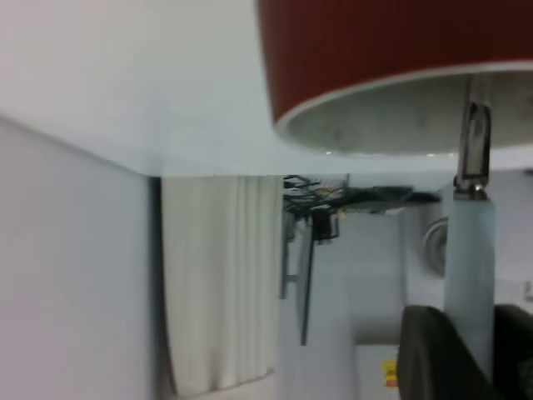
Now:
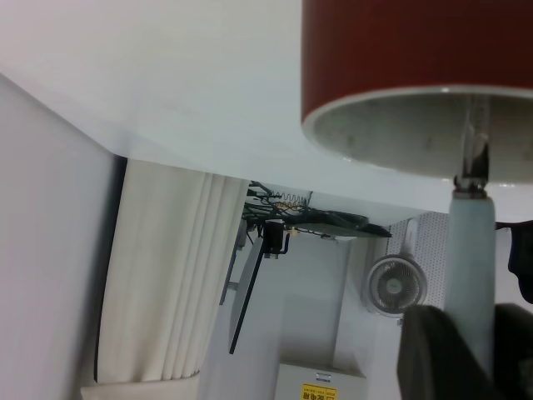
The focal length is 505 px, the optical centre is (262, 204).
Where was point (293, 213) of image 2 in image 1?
[336, 197]
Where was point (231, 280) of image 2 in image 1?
[289, 273]
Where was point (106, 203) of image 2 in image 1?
[149, 225]
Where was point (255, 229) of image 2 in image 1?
[302, 219]
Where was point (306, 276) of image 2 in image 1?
[364, 255]
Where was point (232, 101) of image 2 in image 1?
[241, 103]
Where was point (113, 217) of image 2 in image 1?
[160, 237]
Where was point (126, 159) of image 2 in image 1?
[159, 178]
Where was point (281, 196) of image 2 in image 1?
[320, 182]
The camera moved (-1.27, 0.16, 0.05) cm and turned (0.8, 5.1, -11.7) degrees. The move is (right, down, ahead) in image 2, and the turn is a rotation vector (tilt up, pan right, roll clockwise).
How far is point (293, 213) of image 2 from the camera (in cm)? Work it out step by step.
In image 1: (336, 197)
Lens distortion: small
Corrected for the turn = (336, 197) rotated by (-0.8, -5.1, 11.7) degrees = (290, 215)
Shift in x = 290 - 293 = -3 px, too small to triangulate
Depth by eye ≈ 201.2 cm
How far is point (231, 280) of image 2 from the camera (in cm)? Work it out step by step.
In image 1: (289, 273)
Lens distortion: small
Corrected for the turn = (289, 273) rotated by (-0.8, -5.1, 11.7) degrees = (229, 280)
Shift in x = 229 - 231 = -2 px, too small to triangulate
Depth by eye ≈ 260.0 cm
